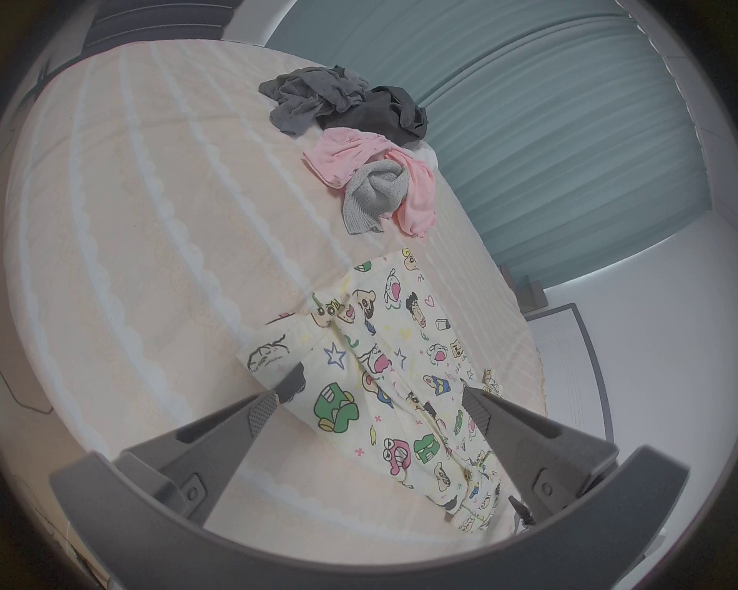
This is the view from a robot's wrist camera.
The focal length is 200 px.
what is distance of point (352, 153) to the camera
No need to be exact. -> roughly 26 centimeters
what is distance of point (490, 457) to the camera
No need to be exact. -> roughly 34 centimeters
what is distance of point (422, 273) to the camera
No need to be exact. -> roughly 39 centimeters
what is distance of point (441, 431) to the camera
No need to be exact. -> roughly 25 centimeters
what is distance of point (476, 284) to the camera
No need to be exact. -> roughly 66 centimeters
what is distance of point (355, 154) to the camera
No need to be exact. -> roughly 26 centimeters
